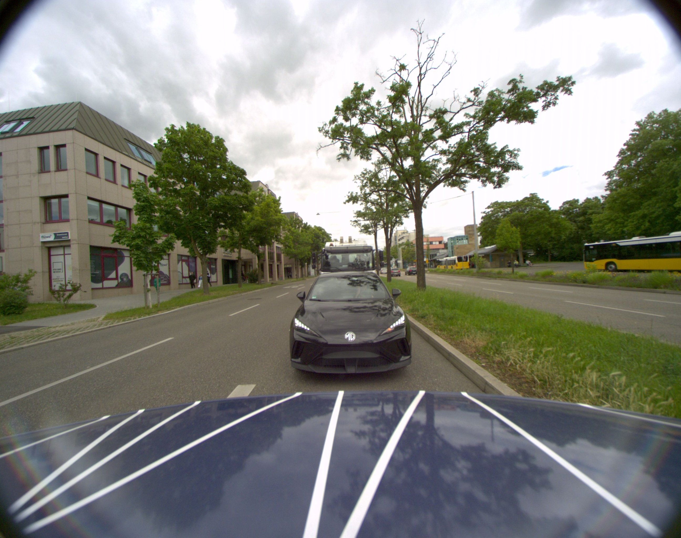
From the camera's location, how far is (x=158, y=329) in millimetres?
7660

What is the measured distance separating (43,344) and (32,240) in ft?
53.1

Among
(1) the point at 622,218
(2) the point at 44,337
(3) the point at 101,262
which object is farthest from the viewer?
(1) the point at 622,218

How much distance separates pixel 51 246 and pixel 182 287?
9.77 metres

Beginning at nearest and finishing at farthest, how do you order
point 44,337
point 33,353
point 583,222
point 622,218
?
point 33,353, point 44,337, point 622,218, point 583,222

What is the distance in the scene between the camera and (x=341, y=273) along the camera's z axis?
9.26 meters

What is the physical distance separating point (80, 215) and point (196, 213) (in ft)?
26.0

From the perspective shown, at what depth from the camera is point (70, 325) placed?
9467 mm

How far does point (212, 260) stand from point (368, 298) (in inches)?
1160

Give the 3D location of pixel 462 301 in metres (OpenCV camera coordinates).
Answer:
(4.08, 1.01, 8.08)

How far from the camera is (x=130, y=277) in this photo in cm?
1903

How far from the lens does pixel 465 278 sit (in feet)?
92.6

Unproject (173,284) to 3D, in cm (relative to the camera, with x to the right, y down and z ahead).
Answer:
(-1606, 121, 2283)

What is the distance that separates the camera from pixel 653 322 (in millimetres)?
6240

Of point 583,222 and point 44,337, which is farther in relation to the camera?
point 583,222

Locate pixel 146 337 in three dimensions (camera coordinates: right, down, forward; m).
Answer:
(-5.48, 1.84, 6.72)

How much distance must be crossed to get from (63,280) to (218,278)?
14.6 meters

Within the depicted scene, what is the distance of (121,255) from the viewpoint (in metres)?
18.4

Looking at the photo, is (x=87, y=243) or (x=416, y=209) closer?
(x=416, y=209)

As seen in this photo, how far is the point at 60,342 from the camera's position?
20.6 feet

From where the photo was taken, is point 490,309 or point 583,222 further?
point 583,222

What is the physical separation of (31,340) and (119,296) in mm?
13511

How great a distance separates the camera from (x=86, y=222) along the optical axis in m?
15.8
